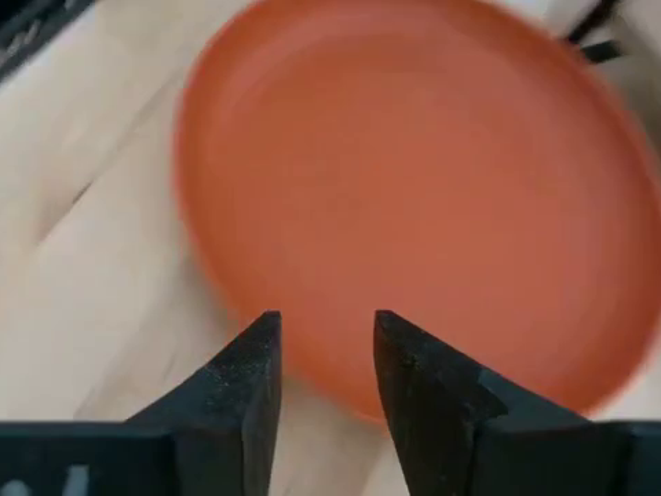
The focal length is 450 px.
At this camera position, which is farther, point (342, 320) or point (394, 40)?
point (394, 40)

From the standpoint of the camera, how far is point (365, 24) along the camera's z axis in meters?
0.217

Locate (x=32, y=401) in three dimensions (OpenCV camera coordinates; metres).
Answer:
(-0.091, 0.047, 0.128)

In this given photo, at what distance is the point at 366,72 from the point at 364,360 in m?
0.131

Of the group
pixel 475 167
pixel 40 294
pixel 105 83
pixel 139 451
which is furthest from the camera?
pixel 475 167

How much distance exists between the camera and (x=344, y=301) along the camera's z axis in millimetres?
167

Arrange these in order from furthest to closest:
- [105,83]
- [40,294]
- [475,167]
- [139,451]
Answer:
[475,167] → [105,83] → [40,294] → [139,451]

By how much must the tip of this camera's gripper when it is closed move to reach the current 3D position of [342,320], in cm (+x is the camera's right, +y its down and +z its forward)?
(0.3, 0.7, 5.4)

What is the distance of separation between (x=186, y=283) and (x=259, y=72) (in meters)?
0.098

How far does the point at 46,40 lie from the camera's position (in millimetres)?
174

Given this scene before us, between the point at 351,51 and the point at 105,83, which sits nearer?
the point at 105,83

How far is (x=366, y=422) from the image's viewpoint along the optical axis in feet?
0.507

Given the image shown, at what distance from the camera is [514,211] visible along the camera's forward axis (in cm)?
20.4

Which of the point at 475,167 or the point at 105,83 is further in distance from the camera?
the point at 475,167

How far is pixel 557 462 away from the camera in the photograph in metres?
0.046

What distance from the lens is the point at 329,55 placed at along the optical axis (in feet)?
0.677

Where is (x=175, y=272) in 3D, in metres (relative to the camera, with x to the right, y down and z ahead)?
(-0.055, 0.009, 0.155)

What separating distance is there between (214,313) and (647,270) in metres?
0.180

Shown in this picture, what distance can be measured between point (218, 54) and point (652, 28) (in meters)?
0.192

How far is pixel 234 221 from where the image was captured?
16.6 centimetres

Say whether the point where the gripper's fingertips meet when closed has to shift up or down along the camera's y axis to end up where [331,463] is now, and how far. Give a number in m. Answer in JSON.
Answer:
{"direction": "down", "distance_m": 0.052}

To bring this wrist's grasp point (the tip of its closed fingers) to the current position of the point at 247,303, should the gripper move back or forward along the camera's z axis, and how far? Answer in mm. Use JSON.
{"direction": "forward", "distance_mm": 43}

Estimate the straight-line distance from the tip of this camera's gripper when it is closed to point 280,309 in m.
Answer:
0.053

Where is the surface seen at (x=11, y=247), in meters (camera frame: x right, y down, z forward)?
(-0.109, 0.000, 0.142)

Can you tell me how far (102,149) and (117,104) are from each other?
2.2 cm

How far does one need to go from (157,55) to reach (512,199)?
0.167 metres

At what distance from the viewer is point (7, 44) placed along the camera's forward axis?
0.168 meters
